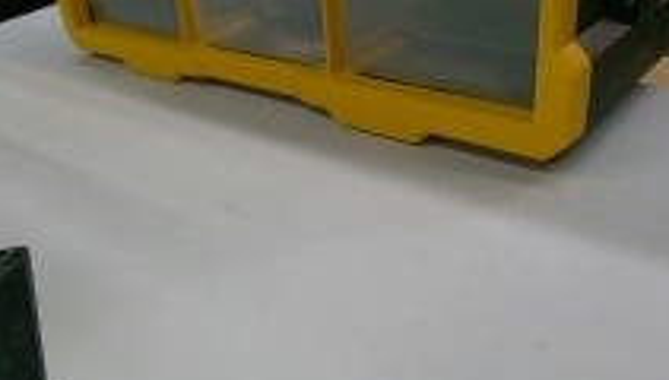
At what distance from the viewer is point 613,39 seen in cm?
31.1

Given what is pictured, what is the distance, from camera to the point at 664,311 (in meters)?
0.229

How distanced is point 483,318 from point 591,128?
5.18 inches

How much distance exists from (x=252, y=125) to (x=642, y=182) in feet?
0.669

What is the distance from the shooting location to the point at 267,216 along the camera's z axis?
0.305 metres

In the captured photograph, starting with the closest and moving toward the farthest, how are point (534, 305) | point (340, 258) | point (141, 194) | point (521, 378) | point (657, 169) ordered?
point (521, 378)
point (534, 305)
point (340, 258)
point (657, 169)
point (141, 194)

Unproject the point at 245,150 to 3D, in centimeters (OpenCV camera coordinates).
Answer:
(-4.7, -2.1, 36.7)

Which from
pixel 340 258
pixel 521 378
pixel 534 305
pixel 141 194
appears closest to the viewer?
pixel 521 378

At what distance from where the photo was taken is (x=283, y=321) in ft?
0.796

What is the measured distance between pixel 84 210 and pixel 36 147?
95 mm

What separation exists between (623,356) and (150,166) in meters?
0.246

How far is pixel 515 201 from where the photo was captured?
0.297 metres

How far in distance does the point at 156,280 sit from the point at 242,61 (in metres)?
0.182

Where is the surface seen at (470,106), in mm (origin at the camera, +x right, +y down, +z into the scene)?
(62, -38, 319)

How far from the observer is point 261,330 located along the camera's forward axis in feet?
0.786

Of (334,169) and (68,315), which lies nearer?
(68,315)

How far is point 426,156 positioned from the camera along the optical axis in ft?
1.112

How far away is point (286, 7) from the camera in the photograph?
0.385 meters

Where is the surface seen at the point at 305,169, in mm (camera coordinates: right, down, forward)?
(-14, -10, 341)

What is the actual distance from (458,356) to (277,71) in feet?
0.739

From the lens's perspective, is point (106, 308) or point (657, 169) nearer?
point (106, 308)

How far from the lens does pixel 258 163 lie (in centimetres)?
35.3

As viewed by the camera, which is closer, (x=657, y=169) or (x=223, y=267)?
(x=223, y=267)
